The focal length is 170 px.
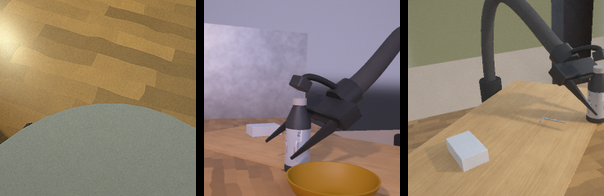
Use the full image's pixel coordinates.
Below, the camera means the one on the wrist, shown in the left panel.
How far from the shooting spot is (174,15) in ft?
0.819

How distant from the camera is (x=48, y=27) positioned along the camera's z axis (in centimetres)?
22.4

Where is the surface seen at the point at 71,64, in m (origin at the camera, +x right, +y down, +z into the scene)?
(-0.030, -0.038, 0.201)

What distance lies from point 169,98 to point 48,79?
135mm

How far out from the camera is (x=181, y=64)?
0.212 meters

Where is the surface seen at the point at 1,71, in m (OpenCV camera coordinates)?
(-0.104, -0.029, 0.192)

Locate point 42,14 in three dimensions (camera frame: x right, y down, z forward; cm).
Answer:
(-7.3, -10.9, 23.3)

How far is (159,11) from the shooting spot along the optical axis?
25.1 cm

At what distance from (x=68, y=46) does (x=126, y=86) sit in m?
0.087

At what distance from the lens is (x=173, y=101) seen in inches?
7.42

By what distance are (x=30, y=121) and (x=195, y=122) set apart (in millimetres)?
169

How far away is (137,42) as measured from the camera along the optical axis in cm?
22.2

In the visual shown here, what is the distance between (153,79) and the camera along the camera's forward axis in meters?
0.199

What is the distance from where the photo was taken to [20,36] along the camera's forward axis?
0.706ft

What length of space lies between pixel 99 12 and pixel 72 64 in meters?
0.096

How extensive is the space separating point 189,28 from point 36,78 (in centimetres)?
21.4

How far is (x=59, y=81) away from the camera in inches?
7.52

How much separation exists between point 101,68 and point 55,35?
0.240 ft
